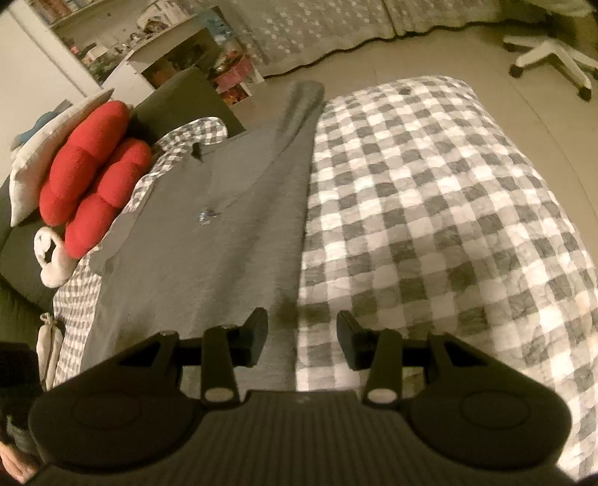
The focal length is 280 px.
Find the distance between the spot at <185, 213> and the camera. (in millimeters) 343
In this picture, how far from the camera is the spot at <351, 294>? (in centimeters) 18.5
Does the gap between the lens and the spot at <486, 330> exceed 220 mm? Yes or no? No
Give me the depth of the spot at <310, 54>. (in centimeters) 146.9
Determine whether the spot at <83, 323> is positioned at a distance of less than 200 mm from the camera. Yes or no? No
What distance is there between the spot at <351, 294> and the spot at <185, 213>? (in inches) 10.1
